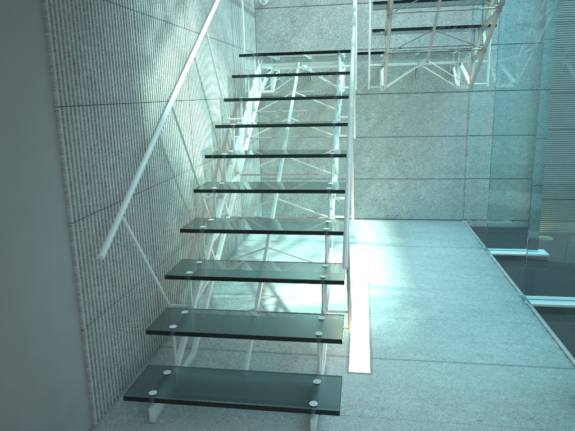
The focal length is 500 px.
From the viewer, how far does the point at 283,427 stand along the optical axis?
1.88m

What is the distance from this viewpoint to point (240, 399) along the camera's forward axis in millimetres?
1879

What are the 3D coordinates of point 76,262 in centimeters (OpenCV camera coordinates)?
(-75, 23, 178)

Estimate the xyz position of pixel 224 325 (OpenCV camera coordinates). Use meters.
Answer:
(-0.27, 0.55, 2.14)

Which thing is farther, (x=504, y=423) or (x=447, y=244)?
(x=447, y=244)

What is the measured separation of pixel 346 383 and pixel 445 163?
9.98 feet

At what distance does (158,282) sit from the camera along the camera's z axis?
7.40 feet

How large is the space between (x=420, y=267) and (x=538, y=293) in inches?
36.7

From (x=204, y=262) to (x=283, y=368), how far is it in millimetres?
635

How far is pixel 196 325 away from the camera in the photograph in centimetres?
214

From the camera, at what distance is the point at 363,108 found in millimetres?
4702

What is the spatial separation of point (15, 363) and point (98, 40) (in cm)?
119

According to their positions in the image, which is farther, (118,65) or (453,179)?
(453,179)

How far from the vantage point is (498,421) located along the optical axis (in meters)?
1.89

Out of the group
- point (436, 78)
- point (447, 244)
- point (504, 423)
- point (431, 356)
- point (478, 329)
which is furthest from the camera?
point (436, 78)

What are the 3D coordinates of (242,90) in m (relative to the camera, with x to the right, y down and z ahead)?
(-0.38, -0.92, 4.21)

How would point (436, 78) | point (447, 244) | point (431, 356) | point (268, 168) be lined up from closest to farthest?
point (431, 356), point (447, 244), point (436, 78), point (268, 168)

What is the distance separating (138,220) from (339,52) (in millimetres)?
2017

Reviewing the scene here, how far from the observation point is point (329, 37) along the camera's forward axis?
15.1ft

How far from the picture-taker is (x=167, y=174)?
2605 mm

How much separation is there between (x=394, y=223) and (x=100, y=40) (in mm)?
3402

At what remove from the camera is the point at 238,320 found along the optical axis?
7.16ft

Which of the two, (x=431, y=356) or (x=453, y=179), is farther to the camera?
(x=453, y=179)
